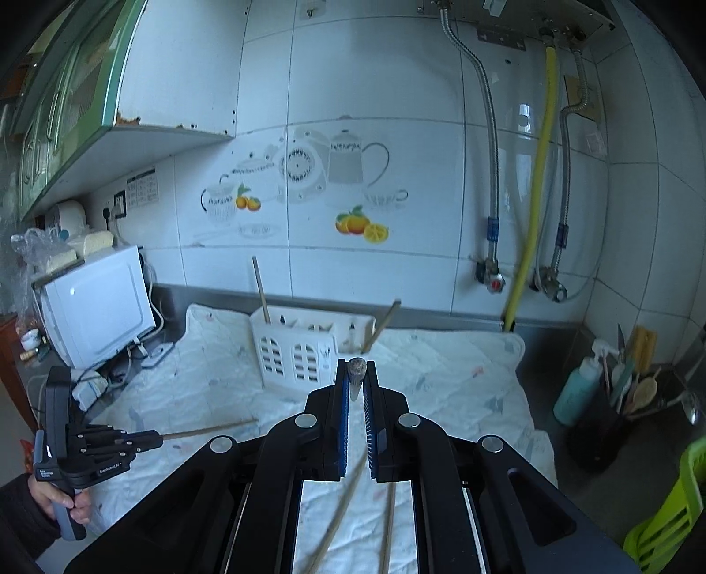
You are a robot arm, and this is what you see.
depth from camera for the point at 392,277
In millimeters, please. About 511 millimetres from the camera.
whats closer to the camera the point at 342,485 or the point at 392,358 Looks like the point at 342,485.
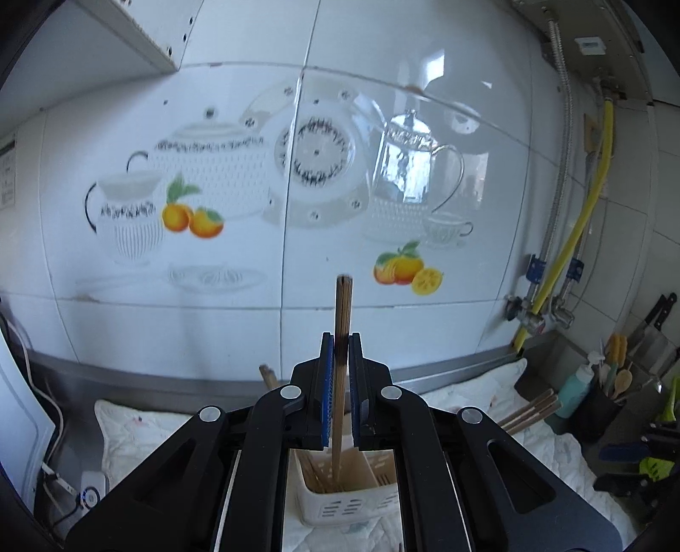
depth from camera for the point at 254,203
In millimeters, please. About 227 millimetres from the camera.
whats closer to the camera the point at 192,389 or the point at 284,96 Looks like the point at 284,96.
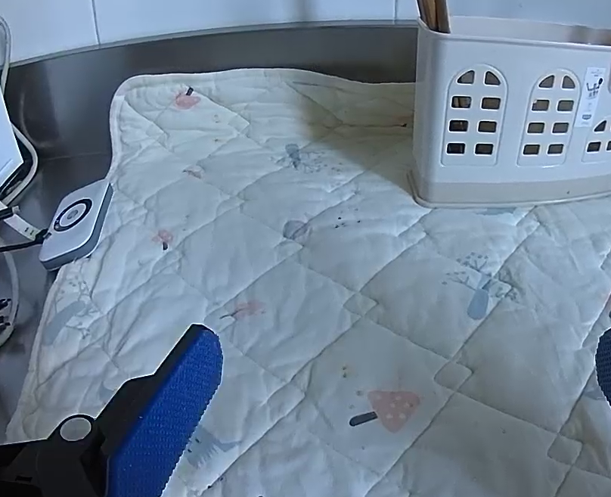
depth from camera for the point at 597,257
In millimeters, please. About 294 millimetres from the camera.
whats closer to the camera the point at 404,118 or the point at 600,302 Looks like the point at 600,302.
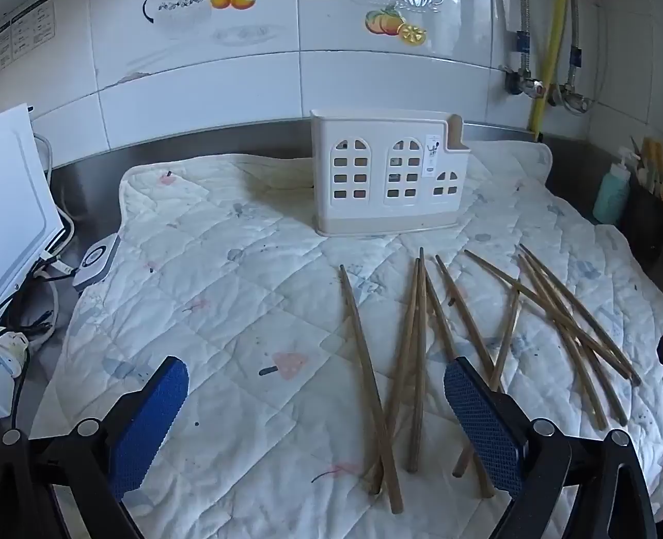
depth from camera for the point at 522,80
In millimeters, please. About 406 millimetres from the camera.
whats closer to the camera the point at 247,57 or the point at 492,313 Looks like the point at 492,313.
